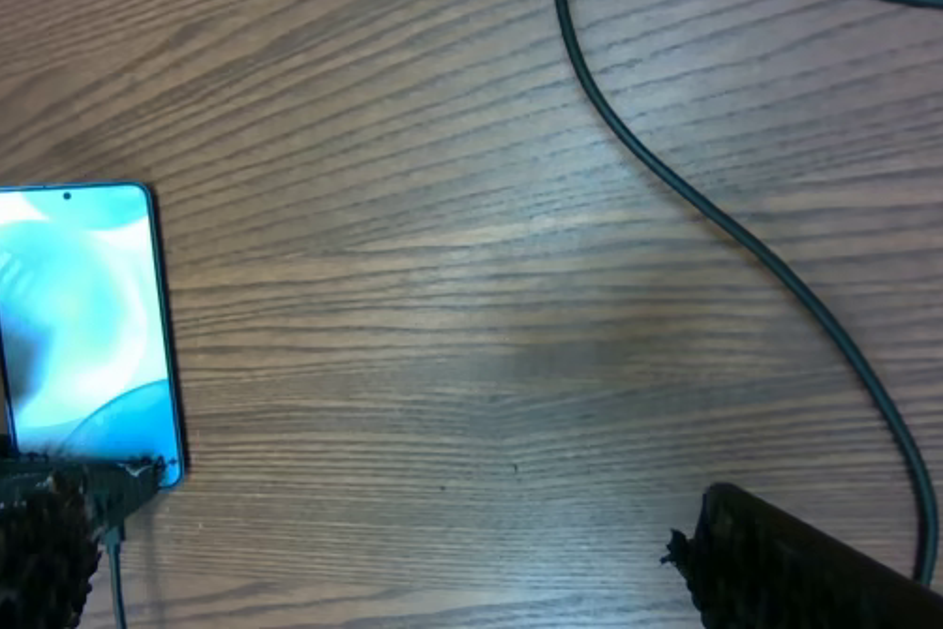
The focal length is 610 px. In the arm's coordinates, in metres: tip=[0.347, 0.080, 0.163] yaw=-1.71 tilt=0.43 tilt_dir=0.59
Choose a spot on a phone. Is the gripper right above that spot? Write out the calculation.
Phone: pixel (74, 260)
Spot straight below the gripper: (525, 328)
Offset right in the image ≈ -0.232 m
Offset up in the image ≈ 0.024 m
Image right, in the arm's axes = (cos(yaw), sin(yaw)) = (cos(-1.71), sin(-1.71)) = (-0.139, -0.990)
Image up, in the arm's axes = (-sin(yaw), cos(yaw)) = (0.990, -0.139)
Move = offset right * image right + offset up * image up = -0.232 * (-0.139, -0.990) + 0.024 * (0.990, -0.139) = (0.056, 0.226) m
Target = tip + move = (0.347, 0.080) + (0.056, 0.226) = (0.403, 0.306) m
Distance to move = sqrt(0.056^2 + 0.226^2) = 0.233 m
Lined up (within 0.02 m)? 0.233 >= 0.02, so no
